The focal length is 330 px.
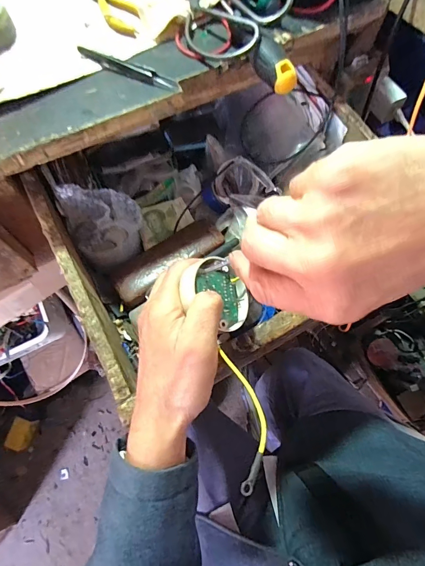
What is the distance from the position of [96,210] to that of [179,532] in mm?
324

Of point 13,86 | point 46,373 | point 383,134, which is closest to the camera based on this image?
point 13,86

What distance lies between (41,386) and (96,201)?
63.0 cm

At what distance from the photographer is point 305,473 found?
1.368ft

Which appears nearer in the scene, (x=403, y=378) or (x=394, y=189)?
(x=394, y=189)

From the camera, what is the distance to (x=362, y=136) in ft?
1.34

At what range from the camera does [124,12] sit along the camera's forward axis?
35.0 centimetres

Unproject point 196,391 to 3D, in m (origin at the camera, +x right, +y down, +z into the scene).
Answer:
(-0.011, 0.074, 0.229)

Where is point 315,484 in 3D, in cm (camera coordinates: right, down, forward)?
(12.2, 24.0, 39.8)

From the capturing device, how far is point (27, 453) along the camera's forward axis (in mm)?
918

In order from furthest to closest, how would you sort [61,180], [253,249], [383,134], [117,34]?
1. [383,134]
2. [61,180]
3. [117,34]
4. [253,249]

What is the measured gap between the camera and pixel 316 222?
6.14 inches

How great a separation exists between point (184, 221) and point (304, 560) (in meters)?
0.41

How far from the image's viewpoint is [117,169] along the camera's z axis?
0.42 meters

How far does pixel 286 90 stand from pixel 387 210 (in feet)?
0.73

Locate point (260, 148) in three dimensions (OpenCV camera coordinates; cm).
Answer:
(6.5, -18.4, 45.7)

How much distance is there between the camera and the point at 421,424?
2.477 feet

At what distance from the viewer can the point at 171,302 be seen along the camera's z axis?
0.26m

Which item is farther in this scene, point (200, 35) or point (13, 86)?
point (200, 35)

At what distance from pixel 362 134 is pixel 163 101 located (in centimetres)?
24.8

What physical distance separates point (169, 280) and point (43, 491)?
3.095 ft

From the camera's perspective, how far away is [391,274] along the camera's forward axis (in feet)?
0.51
